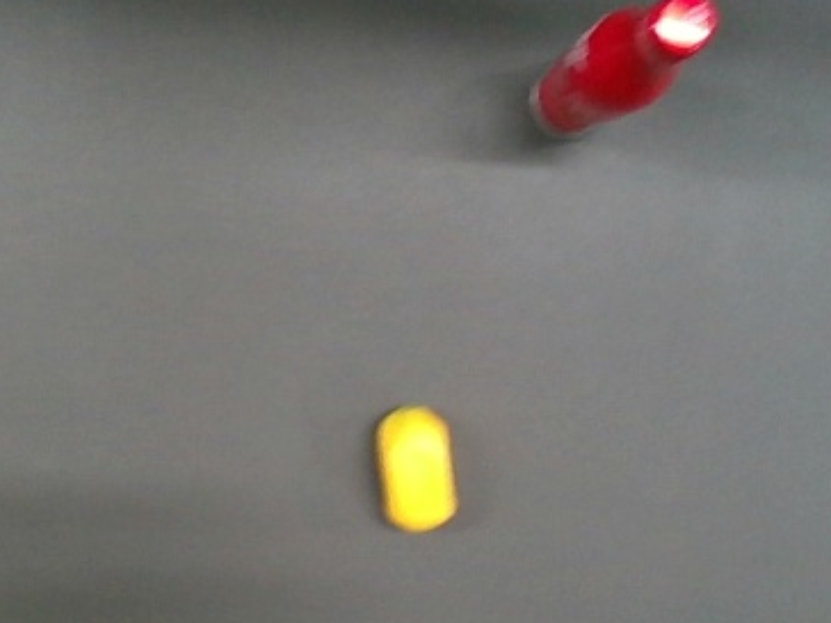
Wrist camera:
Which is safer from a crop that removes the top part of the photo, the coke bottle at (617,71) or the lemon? the lemon
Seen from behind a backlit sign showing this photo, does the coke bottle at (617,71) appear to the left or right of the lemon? left
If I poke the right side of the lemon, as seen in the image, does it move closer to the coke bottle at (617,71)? no
